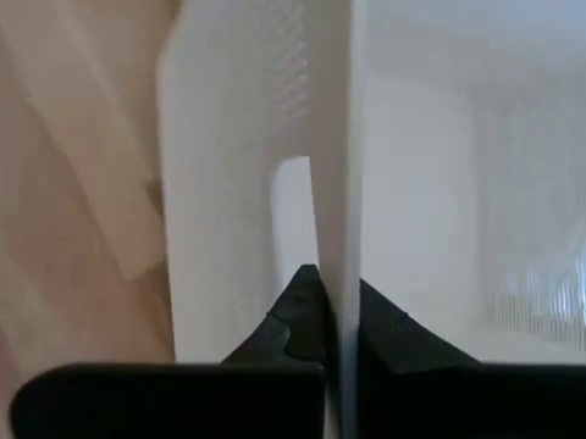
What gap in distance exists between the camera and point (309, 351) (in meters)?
0.061

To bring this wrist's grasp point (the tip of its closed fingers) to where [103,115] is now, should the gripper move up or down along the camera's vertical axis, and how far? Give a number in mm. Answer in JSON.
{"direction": "up", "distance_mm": 89}

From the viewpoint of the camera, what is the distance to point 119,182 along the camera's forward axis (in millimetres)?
268

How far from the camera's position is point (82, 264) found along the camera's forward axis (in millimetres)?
251

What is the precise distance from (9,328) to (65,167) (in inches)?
3.95

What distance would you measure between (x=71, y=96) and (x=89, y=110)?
1.3 cm

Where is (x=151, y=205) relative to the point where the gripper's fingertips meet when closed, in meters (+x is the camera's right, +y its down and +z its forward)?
(-0.111, -0.029, 0.174)

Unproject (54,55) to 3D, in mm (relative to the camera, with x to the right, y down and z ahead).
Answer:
(-148, -102, 243)

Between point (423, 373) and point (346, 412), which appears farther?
point (346, 412)

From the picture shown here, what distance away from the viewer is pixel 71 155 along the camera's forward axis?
24.8cm

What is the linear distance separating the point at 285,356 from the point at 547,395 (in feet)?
0.114

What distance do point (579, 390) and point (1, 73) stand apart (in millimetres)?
288

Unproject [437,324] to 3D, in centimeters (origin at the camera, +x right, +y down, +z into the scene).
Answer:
(11.5, 8.4, 31.3)

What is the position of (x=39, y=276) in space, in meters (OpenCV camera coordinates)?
(-0.153, 0.034, 0.235)

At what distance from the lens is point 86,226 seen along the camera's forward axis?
0.253m

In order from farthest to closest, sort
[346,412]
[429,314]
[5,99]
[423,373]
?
[429,314] → [5,99] → [346,412] → [423,373]

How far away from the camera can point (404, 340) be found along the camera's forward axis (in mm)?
64

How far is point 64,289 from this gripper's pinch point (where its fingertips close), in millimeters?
205

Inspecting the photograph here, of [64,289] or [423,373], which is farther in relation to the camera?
[64,289]

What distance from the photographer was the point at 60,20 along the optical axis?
0.246 m

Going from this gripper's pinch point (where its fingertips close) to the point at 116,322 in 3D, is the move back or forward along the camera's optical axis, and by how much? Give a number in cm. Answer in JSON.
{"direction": "forward", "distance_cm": 15.6}

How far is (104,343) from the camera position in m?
0.259

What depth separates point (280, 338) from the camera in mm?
65

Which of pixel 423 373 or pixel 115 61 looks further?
pixel 115 61

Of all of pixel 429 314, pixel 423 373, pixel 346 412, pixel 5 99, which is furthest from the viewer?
pixel 429 314

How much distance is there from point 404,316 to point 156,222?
244mm

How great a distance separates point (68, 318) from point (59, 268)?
1.27 inches
